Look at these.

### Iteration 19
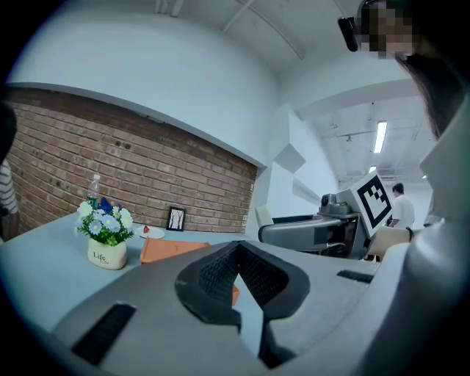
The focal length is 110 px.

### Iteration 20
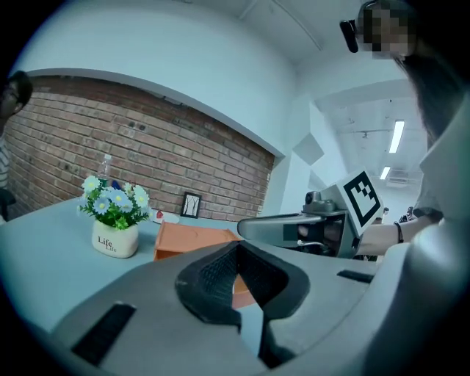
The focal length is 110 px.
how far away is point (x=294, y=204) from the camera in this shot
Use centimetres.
I'd estimate 96.5 centimetres.
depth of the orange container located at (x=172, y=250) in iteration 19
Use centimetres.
Around 31.3 centimetres.
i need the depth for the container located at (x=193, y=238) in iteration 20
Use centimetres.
The container located at (x=193, y=238) in iteration 20 sits about 28.5 centimetres away.
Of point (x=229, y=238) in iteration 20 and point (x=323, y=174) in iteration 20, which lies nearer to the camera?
That's point (x=229, y=238) in iteration 20.
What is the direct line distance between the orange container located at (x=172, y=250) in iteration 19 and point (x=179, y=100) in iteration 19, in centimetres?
The distance is about 81.4 centimetres.
